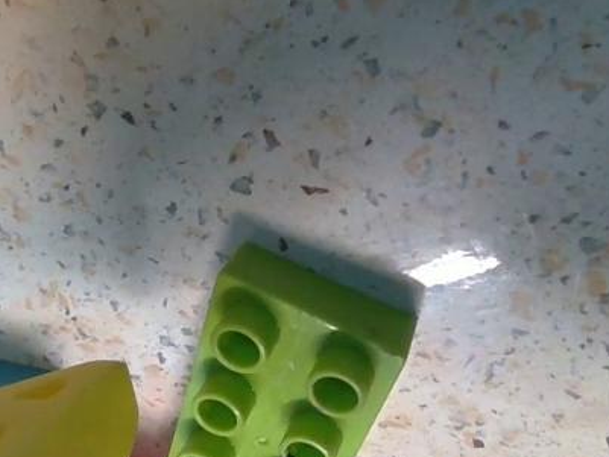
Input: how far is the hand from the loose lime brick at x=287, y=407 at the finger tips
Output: 0.6 inches.
